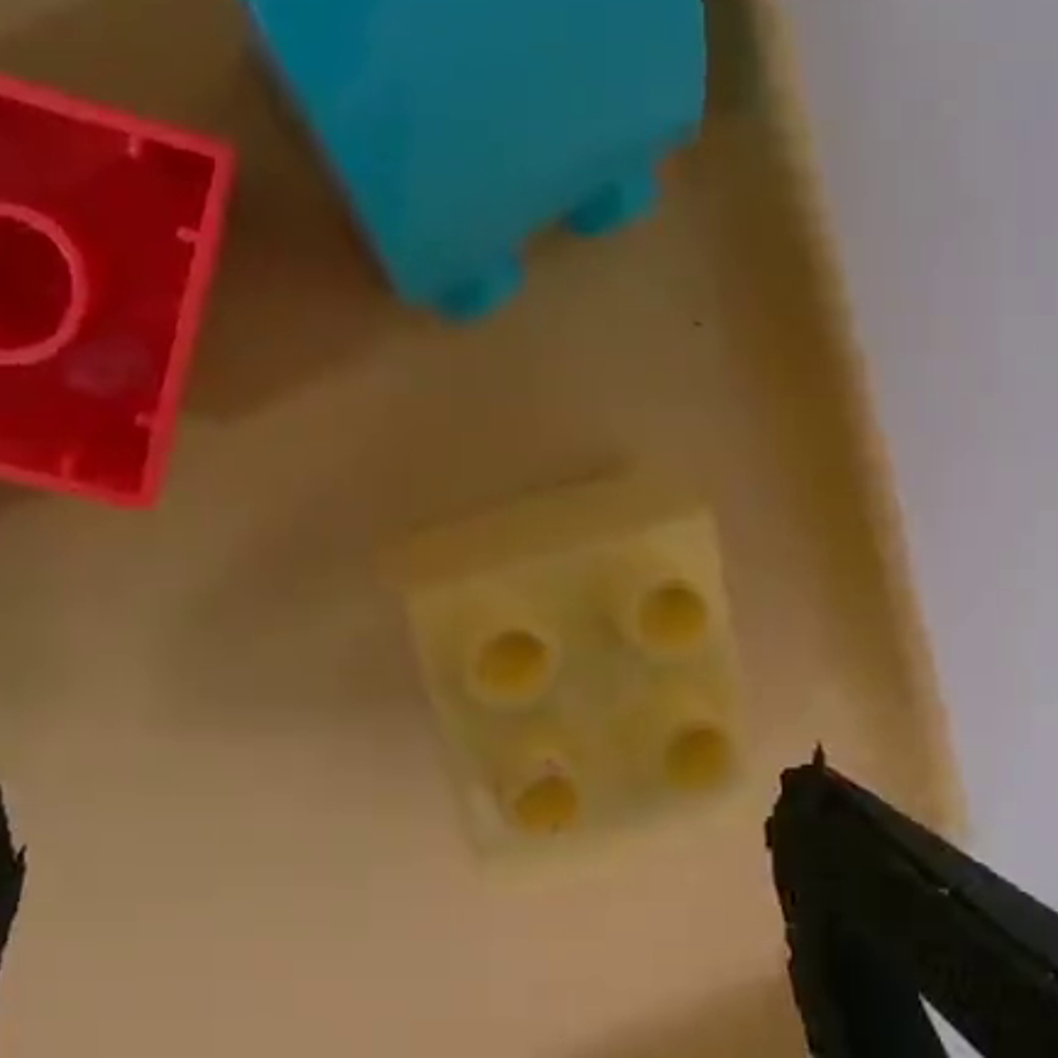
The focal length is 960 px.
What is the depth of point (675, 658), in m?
0.10
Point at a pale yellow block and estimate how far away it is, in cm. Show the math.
Location: (582, 678)
Opposite edges: (537, 496), (634, 819)
Size in the image = √((634 - 537)² + (819 - 496)²) = 337 px
True size ≈ 3.7 cm
Distance from the camera = focal length × true size / size in the image = 960 × 3.7 / 337 = 10.5 cm
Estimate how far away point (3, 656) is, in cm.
11.0
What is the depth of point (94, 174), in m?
0.08
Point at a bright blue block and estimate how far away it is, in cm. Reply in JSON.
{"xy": [480, 72], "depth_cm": 7.4}
